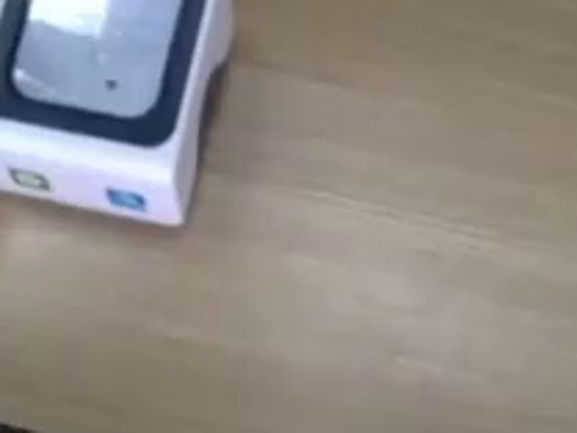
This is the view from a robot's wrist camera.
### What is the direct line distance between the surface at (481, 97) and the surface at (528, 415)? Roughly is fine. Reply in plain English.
Just about 14 centimeters.

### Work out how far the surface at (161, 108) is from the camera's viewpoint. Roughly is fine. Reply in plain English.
35 centimeters from the camera.

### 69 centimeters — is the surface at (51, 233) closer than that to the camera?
yes

